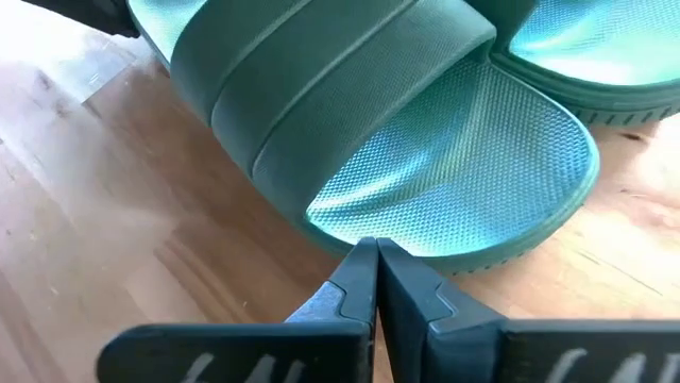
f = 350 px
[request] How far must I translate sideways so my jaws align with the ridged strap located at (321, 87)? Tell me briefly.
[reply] 1.8cm to the left, roughly.
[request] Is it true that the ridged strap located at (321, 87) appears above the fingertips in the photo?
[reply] Yes.
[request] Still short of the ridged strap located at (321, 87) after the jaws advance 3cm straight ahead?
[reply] no
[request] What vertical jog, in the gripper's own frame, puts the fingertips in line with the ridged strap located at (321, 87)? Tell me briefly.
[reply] 4.8cm up in the wrist view.
